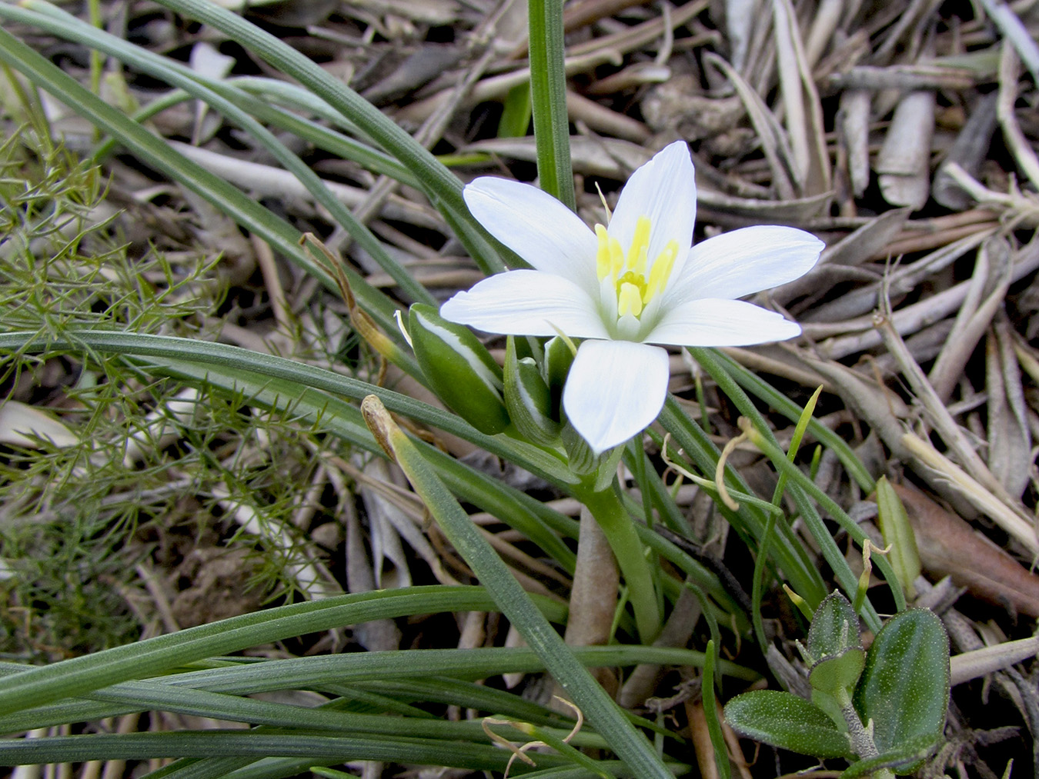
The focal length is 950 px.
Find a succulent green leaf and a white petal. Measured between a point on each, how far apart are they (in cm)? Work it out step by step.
Succulent green leaf: pixel (906, 681), depth ≈ 10.0 cm
White petal: pixel (526, 305), depth ≈ 8.8 cm
Offset across the image ≈ 5.6 cm
Depth offset = 10.0 - 8.8 = 1.2 cm
Total distance = sqrt(offset across the image^2 + depth offset^2) = sqrt(5.6^2 + 1.2^2) = 5.7 cm
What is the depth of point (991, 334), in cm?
15.8
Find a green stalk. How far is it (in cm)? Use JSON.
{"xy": [626, 557], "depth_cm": 11.7}
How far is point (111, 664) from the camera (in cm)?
8.9
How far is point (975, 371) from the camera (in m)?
0.159
